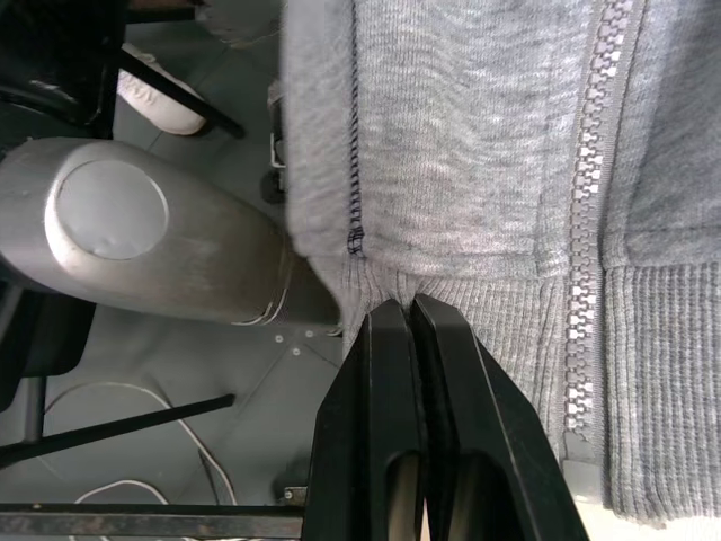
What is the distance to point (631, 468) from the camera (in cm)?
8.8

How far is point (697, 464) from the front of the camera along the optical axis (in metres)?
0.085

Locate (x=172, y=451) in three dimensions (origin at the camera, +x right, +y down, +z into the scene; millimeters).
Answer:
(-337, 335, 815)

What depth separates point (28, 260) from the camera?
0.659 ft

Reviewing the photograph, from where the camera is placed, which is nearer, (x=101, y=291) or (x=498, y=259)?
(x=498, y=259)

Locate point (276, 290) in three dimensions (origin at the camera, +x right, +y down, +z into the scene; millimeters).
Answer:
(-61, 16, 345)

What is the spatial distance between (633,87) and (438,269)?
5.8 centimetres

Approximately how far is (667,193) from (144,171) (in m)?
0.233

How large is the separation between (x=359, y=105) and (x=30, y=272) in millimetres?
191

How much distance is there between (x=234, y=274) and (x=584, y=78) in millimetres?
240

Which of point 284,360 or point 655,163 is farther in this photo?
point 284,360

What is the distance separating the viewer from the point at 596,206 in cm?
9.7

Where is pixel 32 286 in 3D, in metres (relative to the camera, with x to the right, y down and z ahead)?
(-0.160, 0.008, 0.217)

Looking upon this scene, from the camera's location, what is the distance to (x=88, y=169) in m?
0.212

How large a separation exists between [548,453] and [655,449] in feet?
0.146

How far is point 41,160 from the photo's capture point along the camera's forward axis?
0.666ft

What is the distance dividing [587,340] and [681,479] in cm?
3.0

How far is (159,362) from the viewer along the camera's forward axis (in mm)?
819

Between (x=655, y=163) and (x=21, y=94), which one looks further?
(x=21, y=94)

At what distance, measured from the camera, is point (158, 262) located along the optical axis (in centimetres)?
24.1

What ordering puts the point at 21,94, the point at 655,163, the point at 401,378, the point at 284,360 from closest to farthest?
the point at 401,378
the point at 655,163
the point at 21,94
the point at 284,360

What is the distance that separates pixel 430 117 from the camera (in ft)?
0.312

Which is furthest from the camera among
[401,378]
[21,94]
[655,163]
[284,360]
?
[284,360]
